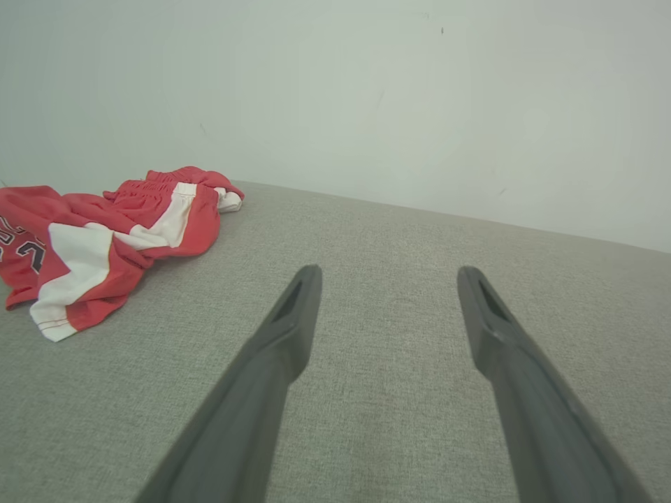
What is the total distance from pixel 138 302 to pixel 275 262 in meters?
0.111

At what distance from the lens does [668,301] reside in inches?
12.01

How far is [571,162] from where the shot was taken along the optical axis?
0.589 metres

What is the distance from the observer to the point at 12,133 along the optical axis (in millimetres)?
734

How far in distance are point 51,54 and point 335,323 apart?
766 mm

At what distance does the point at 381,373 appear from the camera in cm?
22.2

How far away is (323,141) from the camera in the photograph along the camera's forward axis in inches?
25.45

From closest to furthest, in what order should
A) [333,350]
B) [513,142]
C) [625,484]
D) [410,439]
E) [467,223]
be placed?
1. [625,484]
2. [410,439]
3. [333,350]
4. [467,223]
5. [513,142]

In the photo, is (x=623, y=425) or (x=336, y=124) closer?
(x=623, y=425)

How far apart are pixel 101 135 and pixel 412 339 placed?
2.464ft

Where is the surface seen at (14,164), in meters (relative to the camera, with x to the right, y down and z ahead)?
(-0.678, -0.184, 0.765)

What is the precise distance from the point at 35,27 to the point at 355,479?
87.9cm

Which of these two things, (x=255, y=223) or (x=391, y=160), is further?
(x=391, y=160)

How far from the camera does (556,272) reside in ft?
1.122

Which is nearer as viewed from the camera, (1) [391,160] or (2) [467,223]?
(2) [467,223]

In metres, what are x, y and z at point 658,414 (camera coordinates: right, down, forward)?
(0.226, 0.115, 0.198)

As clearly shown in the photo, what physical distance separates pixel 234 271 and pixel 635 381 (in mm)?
336

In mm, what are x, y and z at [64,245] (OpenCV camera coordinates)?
(-190, -4, 254)

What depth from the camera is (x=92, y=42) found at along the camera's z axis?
630 millimetres

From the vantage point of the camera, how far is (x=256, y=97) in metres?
0.629

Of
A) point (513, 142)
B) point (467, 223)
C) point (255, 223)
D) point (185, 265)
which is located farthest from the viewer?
point (513, 142)

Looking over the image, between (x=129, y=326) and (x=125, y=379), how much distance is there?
4.6cm

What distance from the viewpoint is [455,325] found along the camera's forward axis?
0.847ft
